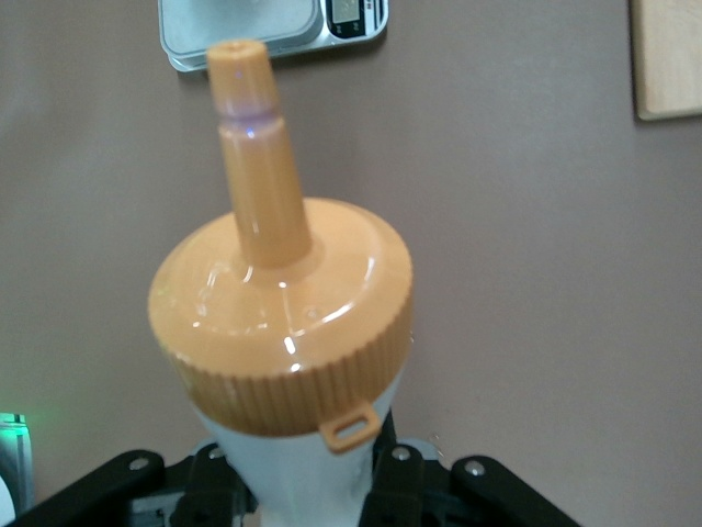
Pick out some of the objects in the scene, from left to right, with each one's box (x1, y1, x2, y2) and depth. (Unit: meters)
- silver digital kitchen scale: [159, 0, 388, 72], 0.366 m
- wooden cutting board: [631, 0, 702, 120], 0.295 m

